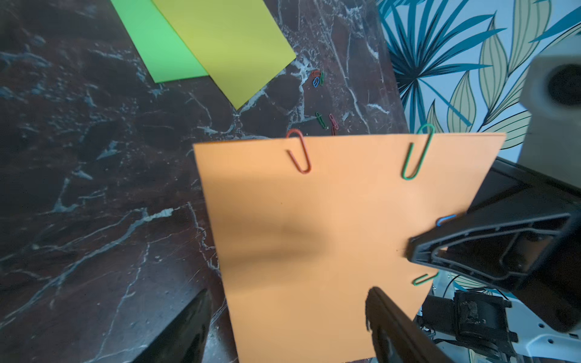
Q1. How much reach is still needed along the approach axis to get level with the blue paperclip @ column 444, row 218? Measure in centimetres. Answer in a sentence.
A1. In the pointing direction, the distance still to close between the jaws and the blue paperclip @ column 444, row 218 is 3.9 centimetres.

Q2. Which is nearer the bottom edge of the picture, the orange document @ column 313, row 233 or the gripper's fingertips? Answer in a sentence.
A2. The gripper's fingertips are closer to the bottom edge than the orange document @ column 313, row 233.

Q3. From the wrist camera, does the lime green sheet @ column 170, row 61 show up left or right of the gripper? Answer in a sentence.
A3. With respect to the fingers, the lime green sheet @ column 170, row 61 is located on the left.

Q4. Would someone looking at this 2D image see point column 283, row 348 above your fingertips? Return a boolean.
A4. False.

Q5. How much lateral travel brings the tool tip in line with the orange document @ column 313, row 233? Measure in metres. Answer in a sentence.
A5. The sideways correction needed to align the end effector with the orange document @ column 313, row 233 is 0.013 metres to the right.

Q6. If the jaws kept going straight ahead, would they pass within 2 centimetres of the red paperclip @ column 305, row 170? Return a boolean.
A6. False

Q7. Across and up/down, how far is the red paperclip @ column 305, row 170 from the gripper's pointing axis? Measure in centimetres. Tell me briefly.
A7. Move 0.7 centimetres to the right and 4.9 centimetres up.

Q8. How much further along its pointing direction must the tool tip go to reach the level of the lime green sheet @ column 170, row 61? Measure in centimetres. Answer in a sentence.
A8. Looking down the gripper's axis, the fingertips are behind the lime green sheet @ column 170, row 61 by 15.2 centimetres.

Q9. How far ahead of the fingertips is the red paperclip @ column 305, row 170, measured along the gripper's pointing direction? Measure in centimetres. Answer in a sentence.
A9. In the pointing direction, the distance still to close between the jaws and the red paperclip @ column 305, row 170 is 2.4 centimetres.

